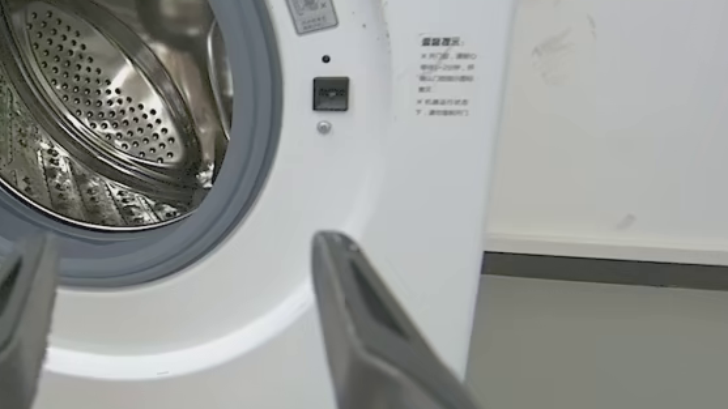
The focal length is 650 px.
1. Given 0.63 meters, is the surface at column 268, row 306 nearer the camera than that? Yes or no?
yes
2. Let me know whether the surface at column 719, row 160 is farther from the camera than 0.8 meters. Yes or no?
yes
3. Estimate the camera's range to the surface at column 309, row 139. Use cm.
44.2 centimeters
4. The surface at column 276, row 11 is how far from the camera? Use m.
0.406 meters
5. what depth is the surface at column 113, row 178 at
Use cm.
80.2 centimeters
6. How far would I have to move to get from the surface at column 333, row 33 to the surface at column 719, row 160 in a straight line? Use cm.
81.0 centimeters
